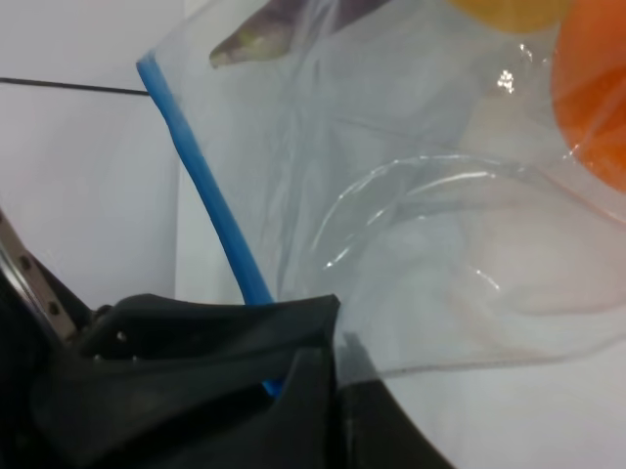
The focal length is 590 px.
Q: distance from camera to the spot at (582, 376)? A rough figure will do.
A: 26 cm.
Q: Quick one: the spot at (103, 96) or the spot at (488, 391), which is farther out from the camera?
A: The spot at (103, 96).
Q: How far from the camera would you say the spot at (130, 86) is? A rough figure will do.
A: 76 cm.
Q: the spot at (565, 245) vs the spot at (55, 139), which is further away
A: The spot at (55, 139).
Q: Checking: how far is the spot at (599, 344) from my camera right now? A rough figure will do.
A: 26 cm.
Q: What's the spatial distance between the spot at (130, 86) and the spot at (582, 376)? A rough figure will do.
A: 66 cm.
Q: In the actual world, the spot at (565, 245) is how far from the spot at (103, 96)? A rough figure will do.
A: 64 cm.
